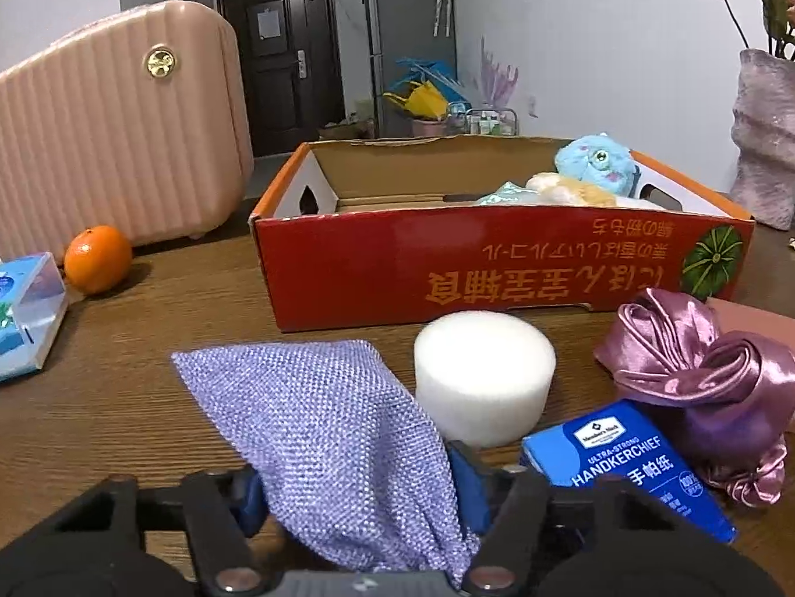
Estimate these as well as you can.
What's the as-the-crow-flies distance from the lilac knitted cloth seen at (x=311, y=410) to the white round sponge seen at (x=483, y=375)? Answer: Roughly 69 mm
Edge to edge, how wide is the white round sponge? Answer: Roughly 55 mm
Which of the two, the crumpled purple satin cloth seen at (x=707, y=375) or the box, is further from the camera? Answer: The box
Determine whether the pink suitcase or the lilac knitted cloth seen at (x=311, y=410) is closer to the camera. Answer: The lilac knitted cloth
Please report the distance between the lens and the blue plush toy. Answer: Roughly 343 mm
